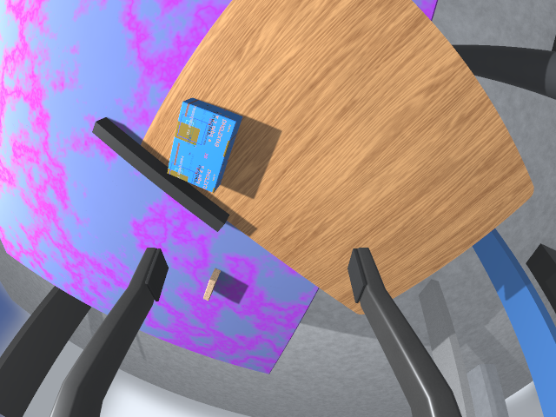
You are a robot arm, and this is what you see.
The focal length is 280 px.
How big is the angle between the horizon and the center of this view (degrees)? 57
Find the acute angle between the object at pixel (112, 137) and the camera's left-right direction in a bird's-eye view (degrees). 39
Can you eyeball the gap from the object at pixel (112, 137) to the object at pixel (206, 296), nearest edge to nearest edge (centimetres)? 8.7
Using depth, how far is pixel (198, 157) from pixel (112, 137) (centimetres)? 11.9
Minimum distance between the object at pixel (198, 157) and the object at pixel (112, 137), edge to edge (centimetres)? 1.0
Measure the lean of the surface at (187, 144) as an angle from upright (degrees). 90
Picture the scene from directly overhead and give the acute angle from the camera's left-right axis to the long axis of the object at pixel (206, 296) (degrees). 68
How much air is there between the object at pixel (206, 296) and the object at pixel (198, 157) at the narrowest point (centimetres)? 14.2
